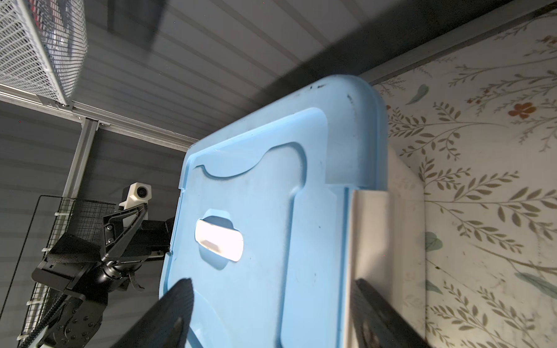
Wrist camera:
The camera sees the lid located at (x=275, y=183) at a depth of 0.158m.
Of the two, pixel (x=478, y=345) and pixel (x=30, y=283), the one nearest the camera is pixel (x=478, y=345).
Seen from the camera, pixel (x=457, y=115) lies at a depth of 0.231m.
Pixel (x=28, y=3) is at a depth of 0.137m.
